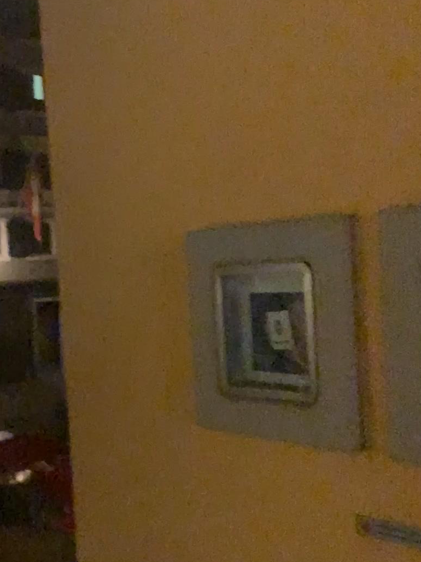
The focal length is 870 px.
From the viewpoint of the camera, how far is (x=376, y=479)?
260cm

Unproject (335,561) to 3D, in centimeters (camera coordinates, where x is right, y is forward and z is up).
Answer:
(39, 274, -87)

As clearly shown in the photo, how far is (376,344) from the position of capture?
2530mm

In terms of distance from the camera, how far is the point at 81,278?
369 cm

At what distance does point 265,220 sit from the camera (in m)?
2.88

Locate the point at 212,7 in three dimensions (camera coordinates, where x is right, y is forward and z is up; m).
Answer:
(0.01, 3.03, 0.94)

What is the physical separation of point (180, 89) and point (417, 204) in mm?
1107

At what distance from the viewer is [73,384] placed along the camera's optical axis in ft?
12.4

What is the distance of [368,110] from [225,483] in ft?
4.55

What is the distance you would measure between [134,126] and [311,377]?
50.1 inches

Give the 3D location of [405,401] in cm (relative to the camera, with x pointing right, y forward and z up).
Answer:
(54, 247, -33)

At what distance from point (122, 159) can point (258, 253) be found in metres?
0.86

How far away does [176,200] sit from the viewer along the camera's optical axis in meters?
3.23

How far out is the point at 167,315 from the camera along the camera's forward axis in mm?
3299

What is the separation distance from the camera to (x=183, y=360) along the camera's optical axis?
3237mm

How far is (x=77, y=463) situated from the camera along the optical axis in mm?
3806
